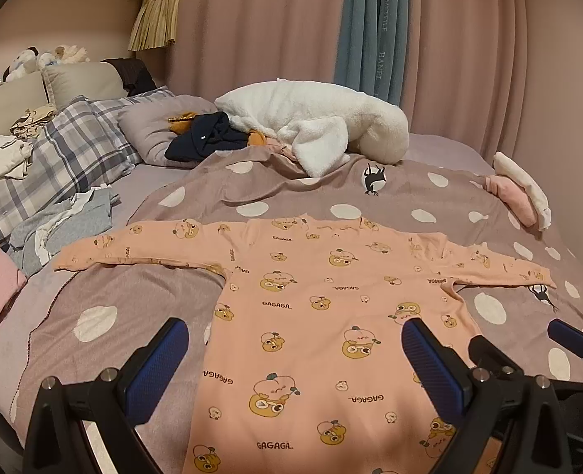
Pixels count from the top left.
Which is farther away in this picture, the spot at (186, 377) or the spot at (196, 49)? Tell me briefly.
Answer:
The spot at (196, 49).
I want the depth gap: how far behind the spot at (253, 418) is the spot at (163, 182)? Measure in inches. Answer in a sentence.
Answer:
Depth difference is 17.0 in.
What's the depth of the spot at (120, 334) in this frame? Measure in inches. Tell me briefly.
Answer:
Depth: 8.8 in.
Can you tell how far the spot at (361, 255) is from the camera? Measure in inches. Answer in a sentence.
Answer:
I'd estimate 15.0 in.
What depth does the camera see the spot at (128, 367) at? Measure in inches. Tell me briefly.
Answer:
2.6 in, roughly.
